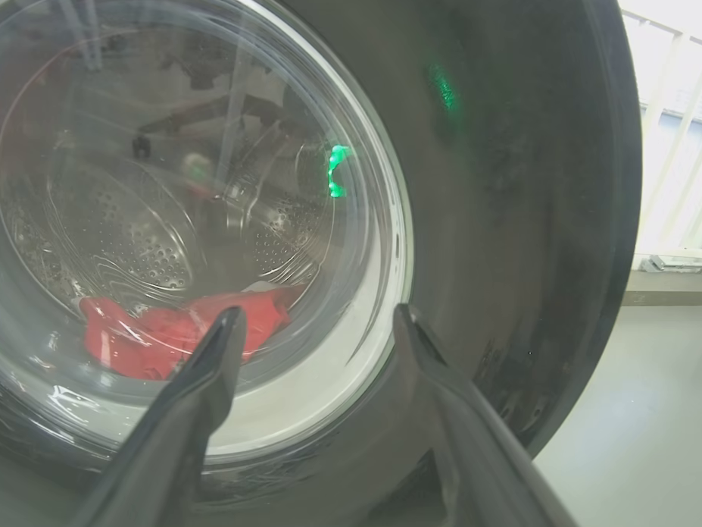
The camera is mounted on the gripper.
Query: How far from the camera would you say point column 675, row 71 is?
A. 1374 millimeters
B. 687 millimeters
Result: A
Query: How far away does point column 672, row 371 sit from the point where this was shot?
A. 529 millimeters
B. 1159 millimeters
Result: B
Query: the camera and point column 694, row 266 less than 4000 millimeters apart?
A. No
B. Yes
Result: B
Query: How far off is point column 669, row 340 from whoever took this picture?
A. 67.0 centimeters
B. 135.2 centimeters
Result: B
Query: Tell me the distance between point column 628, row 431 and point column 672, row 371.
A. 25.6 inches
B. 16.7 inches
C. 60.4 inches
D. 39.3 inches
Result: B
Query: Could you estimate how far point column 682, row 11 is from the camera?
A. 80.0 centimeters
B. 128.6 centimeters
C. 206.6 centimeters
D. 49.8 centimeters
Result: B
